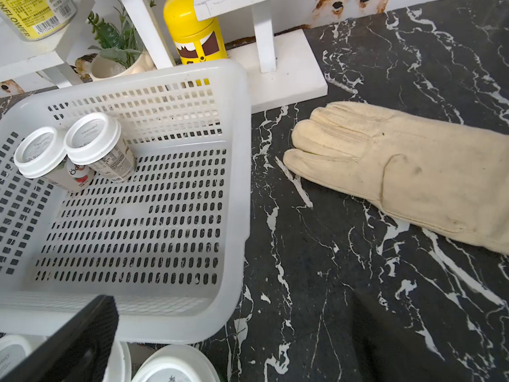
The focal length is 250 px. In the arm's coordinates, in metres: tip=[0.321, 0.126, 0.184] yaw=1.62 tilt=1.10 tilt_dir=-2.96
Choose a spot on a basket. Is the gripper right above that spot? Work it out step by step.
Basket: pixel (19, 247)
Spot straight below the gripper: (276, 335)
Error right in the image ~ -0.325 m
Error up in the image ~ 0.088 m
Image right, in the arm's axes = (cos(yaw), sin(yaw)) = (cos(1.62), sin(1.62)) = (-0.049, 0.999)
Image up, in the arm's axes = (-sin(yaw), cos(yaw)) = (-0.999, -0.049)
Move = error right * image right + error up * image up = -0.325 * (-0.049, 0.999) + 0.088 * (-0.999, -0.049) = (-0.072, -0.329) m
Target = tip + move = (0.321, 0.126) + (-0.072, -0.329) = (0.249, -0.203) m
Length of the move = sqrt((-0.072)**2 + (-0.329)**2) = 0.337 m
Lined up (within 0.02 m)? 0.337 >= 0.02, so no
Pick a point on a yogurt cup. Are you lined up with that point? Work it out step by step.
Yogurt cup: pixel (94, 142)
Spot straight below the gripper: (276, 335)
Error right in the image ~ -0.192 m
Error up in the image ~ 0.178 m
Image right, in the arm's axes = (cos(yaw), sin(yaw)) = (cos(1.62), sin(1.62)) = (-0.049, 0.999)
Image up, in the arm's axes = (-sin(yaw), cos(yaw)) = (-0.999, -0.049)
Move = error right * image right + error up * image up = -0.192 * (-0.049, 0.999) + 0.178 * (-0.999, -0.049) = (-0.168, -0.201) m
Target = tip + move = (0.321, 0.126) + (-0.168, -0.201) = (0.153, -0.075) m
Length of the move = sqrt((-0.168)**2 + (-0.201)**2) = 0.262 m
Lined up (within 0.02 m)? 0.262 >= 0.02, so no
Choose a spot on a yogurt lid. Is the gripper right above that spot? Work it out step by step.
Yogurt lid: pixel (41, 152)
Spot straight below the gripper: (276, 335)
Error right in the image ~ -0.288 m
Error up in the image ~ 0.187 m
Image right, in the arm's axes = (cos(yaw), sin(yaw)) = (cos(1.62), sin(1.62)) = (-0.049, 0.999)
Image up, in the arm's axes = (-sin(yaw), cos(yaw)) = (-0.999, -0.049)
Move = error right * image right + error up * image up = -0.288 * (-0.049, 0.999) + 0.187 * (-0.999, -0.049) = (-0.173, -0.297) m
Target = tip + move = (0.321, 0.126) + (-0.173, -0.297) = (0.148, -0.171) m
Length of the move = sqrt((-0.173)**2 + (-0.297)**2) = 0.344 m
Lined up (within 0.02 m)? 0.344 >= 0.02, so no
